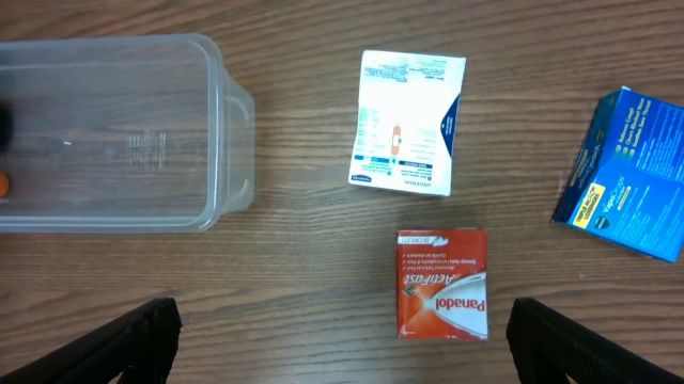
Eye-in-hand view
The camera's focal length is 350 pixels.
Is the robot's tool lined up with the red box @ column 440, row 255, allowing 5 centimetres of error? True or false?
False

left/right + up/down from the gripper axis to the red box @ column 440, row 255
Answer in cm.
right: 8.0 / down: 9.0

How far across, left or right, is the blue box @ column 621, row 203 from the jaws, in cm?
right: 21.1

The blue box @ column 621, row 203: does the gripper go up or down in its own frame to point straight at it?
down

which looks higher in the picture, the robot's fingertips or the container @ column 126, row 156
The container @ column 126, row 156

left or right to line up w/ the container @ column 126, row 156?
left

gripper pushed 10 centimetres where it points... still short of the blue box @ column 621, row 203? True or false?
True

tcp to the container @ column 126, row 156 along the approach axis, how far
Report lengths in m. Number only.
0.251

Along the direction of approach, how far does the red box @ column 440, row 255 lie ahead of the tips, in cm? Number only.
15.7

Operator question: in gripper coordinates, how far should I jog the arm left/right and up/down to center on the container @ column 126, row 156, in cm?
left: 21.2 / down: 4.0

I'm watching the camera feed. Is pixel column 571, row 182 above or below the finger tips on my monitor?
Above

